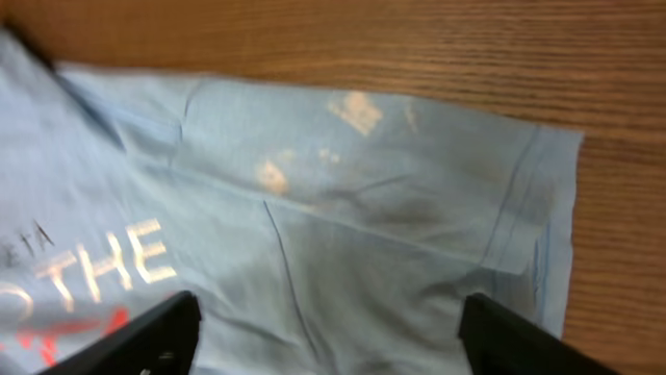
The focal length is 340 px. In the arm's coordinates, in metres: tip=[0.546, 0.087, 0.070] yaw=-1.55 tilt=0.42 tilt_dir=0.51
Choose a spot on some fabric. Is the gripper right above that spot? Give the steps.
Fabric: pixel (336, 207)
Spot straight below the gripper: (361, 247)
Gap right in the image ≈ -0.013 m
Gap up in the image ≈ 0.020 m
Image right, in the arm's axes = (cos(yaw), sin(yaw)) = (cos(-1.55), sin(-1.55)) = (0.021, -1.000)
Image up, in the arm's axes = (-sin(yaw), cos(yaw)) = (1.000, 0.021)
Move = gap right * image right + gap up * image up = -0.013 * (0.021, -1.000) + 0.020 * (1.000, 0.021) = (0.020, 0.013) m
Goal = tip + move = (0.546, 0.087) + (0.020, 0.013) = (0.566, 0.100) m
Distance to move = sqrt(0.020^2 + 0.013^2) = 0.024 m
Lined up (within 0.02 m)? 0.024 >= 0.02, so no
